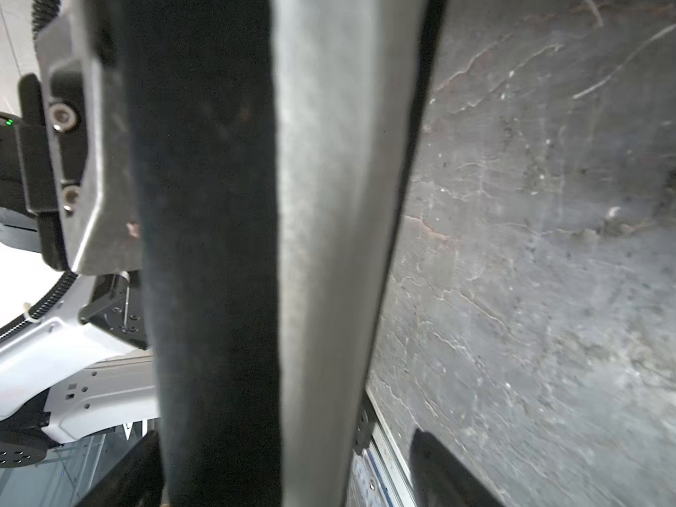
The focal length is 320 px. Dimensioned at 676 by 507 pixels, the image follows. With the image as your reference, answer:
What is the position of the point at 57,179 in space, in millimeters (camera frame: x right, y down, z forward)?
(-80, -20, 80)

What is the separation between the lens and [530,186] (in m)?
0.173

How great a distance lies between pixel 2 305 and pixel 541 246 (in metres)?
0.816

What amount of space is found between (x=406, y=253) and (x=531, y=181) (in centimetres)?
11.7

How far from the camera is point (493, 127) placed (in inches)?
7.54

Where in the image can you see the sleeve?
[210, 275]

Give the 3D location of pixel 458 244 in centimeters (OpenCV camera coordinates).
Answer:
(7.6, -0.5, 22.0)

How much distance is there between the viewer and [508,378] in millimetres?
188

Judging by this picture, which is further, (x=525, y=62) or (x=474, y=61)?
(x=474, y=61)

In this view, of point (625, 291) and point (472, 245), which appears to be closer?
point (625, 291)

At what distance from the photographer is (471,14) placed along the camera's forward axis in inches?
7.95

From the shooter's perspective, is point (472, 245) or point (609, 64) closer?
point (609, 64)

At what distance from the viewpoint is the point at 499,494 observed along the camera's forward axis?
0.647 feet

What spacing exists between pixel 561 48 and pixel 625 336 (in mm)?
116

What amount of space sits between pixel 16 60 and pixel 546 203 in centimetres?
64.7

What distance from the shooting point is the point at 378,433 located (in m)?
0.341

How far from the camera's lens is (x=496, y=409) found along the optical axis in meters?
0.197

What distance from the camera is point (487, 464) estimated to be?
20.5 centimetres
